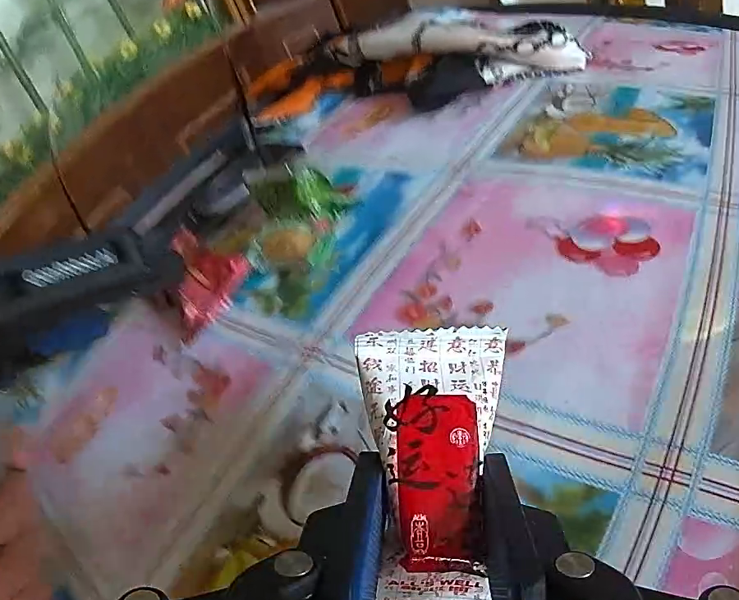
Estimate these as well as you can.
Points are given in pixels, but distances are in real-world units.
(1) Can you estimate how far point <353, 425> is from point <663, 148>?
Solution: ~22.8 cm
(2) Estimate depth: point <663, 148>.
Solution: ~24.5 cm
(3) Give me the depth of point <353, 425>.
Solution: ~18.6 cm
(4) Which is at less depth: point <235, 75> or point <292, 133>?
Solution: point <292, 133>
